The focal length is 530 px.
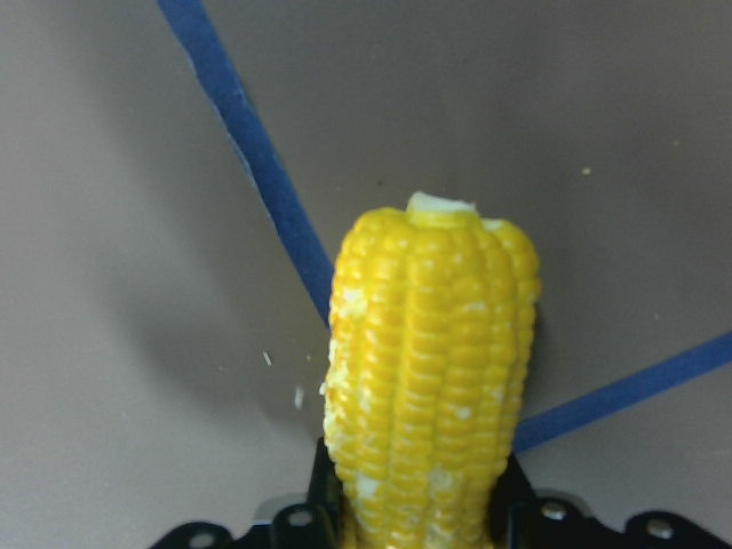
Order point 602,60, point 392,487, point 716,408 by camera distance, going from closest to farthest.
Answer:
1. point 392,487
2. point 602,60
3. point 716,408

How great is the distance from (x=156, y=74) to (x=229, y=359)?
0.084 m

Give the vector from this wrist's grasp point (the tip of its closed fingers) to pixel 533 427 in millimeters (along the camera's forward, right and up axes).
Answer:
(11, 41, 9)

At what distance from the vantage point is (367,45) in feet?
0.472

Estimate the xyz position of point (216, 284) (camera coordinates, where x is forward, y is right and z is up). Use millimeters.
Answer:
(158, -45, -2)

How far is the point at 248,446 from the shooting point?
17.0 cm

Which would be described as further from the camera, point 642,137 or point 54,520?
point 54,520

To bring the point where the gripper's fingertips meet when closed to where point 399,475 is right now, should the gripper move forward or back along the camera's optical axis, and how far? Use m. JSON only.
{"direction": "back", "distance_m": 0.037}

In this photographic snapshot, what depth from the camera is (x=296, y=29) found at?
0.142 meters

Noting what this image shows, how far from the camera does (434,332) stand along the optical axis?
0.113 m

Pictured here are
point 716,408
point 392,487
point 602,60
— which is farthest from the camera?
point 716,408

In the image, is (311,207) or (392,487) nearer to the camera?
(392,487)

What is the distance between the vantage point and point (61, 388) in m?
0.164

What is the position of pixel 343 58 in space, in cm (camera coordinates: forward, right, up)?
(14.4, -0.7, 5.9)

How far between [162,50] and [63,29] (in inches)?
1.04

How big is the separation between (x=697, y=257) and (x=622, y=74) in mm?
59

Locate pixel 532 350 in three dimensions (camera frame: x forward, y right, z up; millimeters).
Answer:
(165, 51, -23)

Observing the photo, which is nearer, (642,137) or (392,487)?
(392,487)

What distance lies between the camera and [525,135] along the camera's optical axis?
150 millimetres

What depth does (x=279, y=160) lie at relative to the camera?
15.0 cm

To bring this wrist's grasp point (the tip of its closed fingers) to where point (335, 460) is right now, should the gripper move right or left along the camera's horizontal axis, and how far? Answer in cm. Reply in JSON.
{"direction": "left", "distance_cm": 2.1}

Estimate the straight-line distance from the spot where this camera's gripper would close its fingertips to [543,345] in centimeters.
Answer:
5.5

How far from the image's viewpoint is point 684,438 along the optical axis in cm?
17.3

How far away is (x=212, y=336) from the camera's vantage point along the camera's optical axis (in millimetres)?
161

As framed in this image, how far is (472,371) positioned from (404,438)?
0.022 m

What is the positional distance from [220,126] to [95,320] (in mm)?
70

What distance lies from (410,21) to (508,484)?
0.122m
